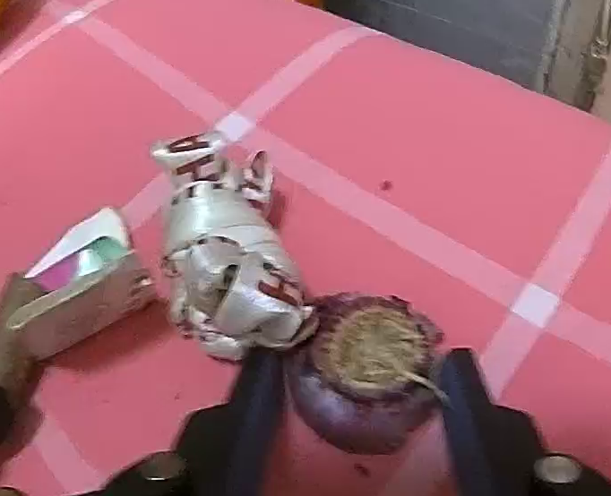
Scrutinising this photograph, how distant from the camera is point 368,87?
17.4cm

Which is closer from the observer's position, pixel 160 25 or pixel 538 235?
pixel 538 235

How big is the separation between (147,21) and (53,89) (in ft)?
0.159

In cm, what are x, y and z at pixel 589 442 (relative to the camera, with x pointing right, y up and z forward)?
(6.0, -4.3, 10.2)

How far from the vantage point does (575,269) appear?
12.8cm

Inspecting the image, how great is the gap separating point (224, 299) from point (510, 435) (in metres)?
0.059

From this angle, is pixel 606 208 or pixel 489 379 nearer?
pixel 489 379

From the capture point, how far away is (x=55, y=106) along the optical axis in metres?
0.180

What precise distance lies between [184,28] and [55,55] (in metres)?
0.054

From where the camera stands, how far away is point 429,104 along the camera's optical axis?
0.168 m

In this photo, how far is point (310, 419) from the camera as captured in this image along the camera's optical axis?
111mm

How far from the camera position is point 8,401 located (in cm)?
11.4

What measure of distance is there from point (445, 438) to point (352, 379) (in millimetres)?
26

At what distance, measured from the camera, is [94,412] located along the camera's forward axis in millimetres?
121

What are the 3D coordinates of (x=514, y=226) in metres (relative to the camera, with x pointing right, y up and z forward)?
(0.055, 0.005, 0.138)

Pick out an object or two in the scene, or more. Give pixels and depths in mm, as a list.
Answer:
- crumpled silver wrapper (222, 251): 112 mm

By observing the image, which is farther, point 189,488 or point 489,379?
point 489,379

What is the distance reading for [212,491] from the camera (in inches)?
3.04
